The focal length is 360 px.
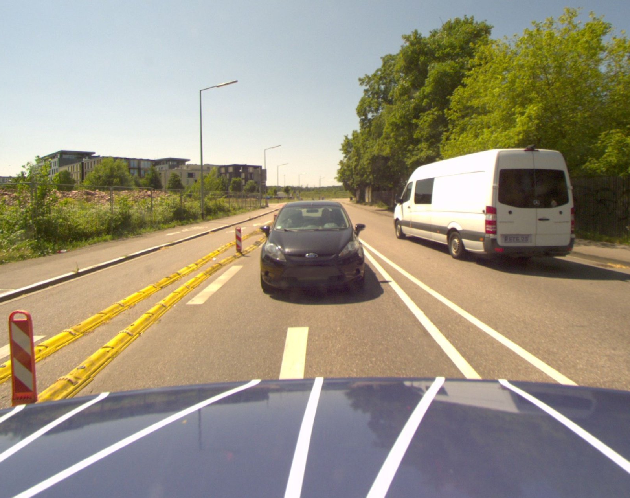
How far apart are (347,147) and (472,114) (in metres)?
44.1

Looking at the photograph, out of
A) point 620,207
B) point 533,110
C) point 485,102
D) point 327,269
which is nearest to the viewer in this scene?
point 327,269

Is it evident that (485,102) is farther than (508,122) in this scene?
Yes

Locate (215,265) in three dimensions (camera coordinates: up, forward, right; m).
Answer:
(-0.36, 9.14, -2.49)

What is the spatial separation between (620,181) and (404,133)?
13923 millimetres

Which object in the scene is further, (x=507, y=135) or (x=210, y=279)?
(x=507, y=135)

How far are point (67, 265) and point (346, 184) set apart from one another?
194 feet

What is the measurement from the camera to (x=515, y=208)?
6.45 meters

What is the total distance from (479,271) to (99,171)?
6936 centimetres

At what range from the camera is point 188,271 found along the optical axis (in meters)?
8.18

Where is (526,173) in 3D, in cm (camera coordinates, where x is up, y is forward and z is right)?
(138, 628, 384)

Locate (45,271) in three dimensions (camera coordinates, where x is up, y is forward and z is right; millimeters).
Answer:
(-459, 8477, -6193)

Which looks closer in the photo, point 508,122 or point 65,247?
point 65,247

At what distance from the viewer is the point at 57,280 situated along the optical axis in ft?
25.0

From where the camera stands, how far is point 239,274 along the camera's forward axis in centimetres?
801

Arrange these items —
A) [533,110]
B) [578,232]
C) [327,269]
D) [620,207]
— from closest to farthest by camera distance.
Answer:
1. [327,269]
2. [578,232]
3. [533,110]
4. [620,207]

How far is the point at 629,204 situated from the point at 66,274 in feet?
49.6

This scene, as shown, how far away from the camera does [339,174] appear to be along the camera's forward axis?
6422cm

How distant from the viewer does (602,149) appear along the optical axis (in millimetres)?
11755

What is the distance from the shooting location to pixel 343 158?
58395mm

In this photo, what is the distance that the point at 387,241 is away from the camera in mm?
13248

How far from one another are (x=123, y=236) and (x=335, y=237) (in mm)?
10829

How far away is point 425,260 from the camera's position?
9329 mm
